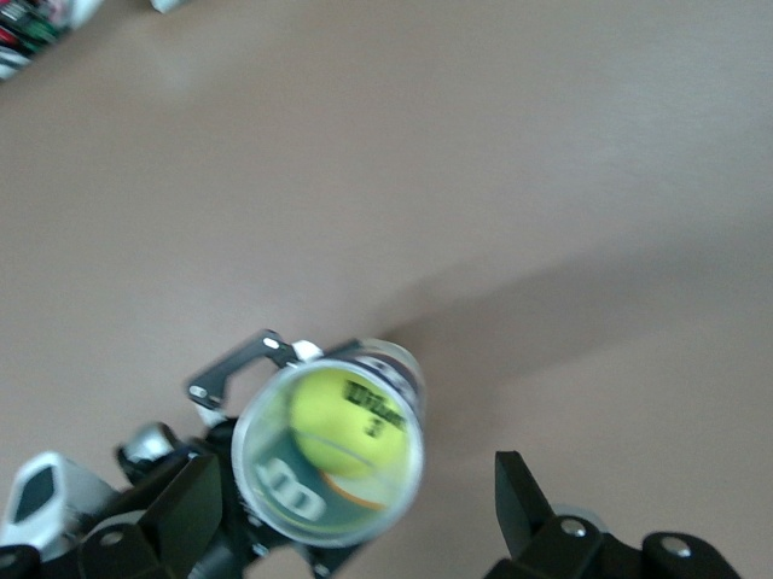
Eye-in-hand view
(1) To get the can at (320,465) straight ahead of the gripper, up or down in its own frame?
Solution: down
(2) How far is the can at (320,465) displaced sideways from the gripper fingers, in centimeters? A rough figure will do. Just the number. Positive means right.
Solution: -2
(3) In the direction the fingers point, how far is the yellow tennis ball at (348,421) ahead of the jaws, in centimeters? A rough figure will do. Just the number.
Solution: 5
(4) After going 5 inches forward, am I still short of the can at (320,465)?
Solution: no
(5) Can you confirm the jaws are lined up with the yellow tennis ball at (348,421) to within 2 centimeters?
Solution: yes
